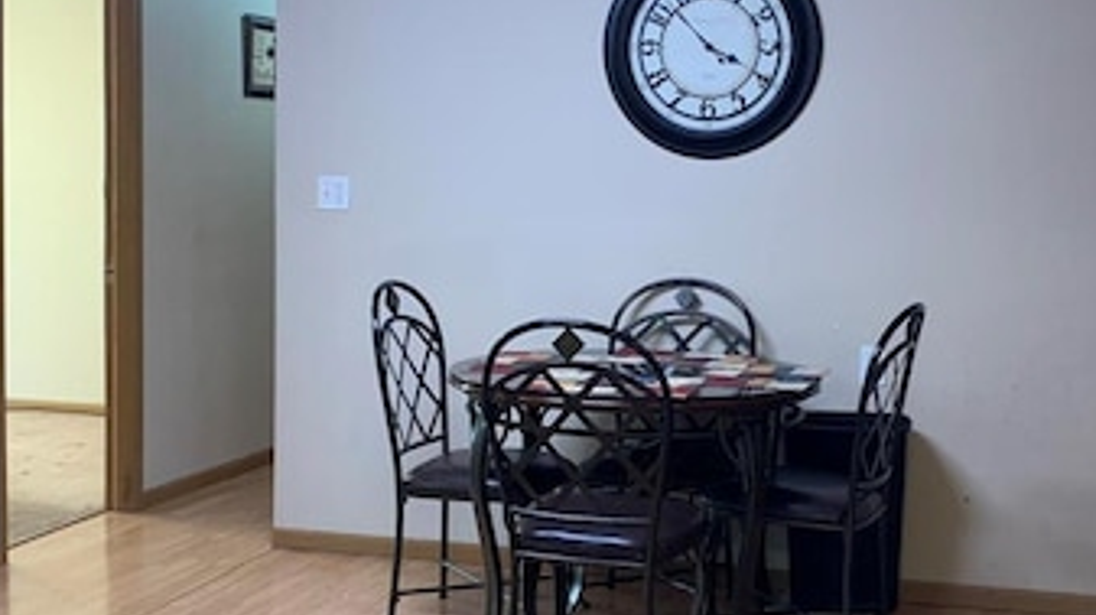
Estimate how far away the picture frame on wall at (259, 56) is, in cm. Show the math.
Edges: (259, 15), (259, 99)
True size ~ 34.3 cm
Size in pixels = 99 - 15 = 84 px
Focal length ~ 1480 px
Depth = focal length * true size / size in pixels = 1480 * 34.3 / 84 = 604.3 cm
